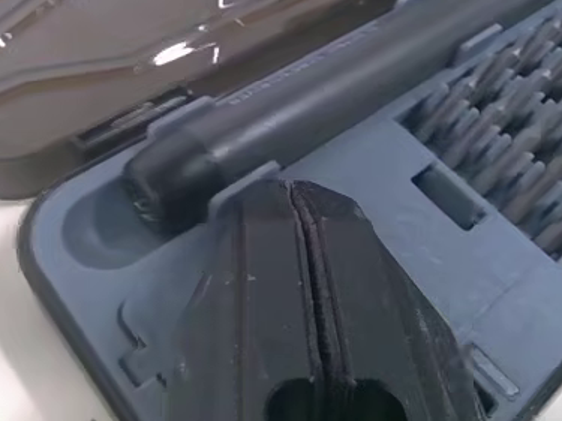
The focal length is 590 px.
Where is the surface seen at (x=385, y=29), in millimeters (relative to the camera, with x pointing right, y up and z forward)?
(23, 40, 129)

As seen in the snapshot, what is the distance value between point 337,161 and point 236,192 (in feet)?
0.078

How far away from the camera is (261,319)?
0.063 metres

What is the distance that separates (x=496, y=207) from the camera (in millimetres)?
116

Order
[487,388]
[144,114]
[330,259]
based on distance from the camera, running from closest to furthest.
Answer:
[330,259], [487,388], [144,114]

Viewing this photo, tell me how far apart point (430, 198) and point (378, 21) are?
4.4cm

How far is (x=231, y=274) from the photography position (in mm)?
73

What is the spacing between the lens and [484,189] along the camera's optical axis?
0.117m

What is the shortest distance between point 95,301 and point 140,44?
7.8cm

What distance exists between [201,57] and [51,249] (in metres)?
0.070

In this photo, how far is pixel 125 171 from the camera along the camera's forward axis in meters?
0.103

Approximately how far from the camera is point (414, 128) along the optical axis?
4.88 inches

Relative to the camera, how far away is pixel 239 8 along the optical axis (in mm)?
158

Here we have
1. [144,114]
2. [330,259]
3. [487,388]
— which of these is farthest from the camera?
[144,114]

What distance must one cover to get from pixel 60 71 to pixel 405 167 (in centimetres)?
8.3

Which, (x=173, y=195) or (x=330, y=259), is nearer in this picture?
(x=330, y=259)

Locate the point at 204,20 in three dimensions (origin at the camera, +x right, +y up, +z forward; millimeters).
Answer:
(-20, 51, 154)

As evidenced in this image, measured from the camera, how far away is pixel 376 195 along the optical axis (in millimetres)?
112

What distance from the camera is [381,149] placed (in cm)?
11.8

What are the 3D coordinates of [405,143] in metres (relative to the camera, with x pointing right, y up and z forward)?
(0.024, 0.013, 0.119)

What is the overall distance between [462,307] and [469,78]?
0.175 feet

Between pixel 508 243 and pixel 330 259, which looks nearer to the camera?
pixel 330 259

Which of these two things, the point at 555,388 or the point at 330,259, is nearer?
the point at 330,259
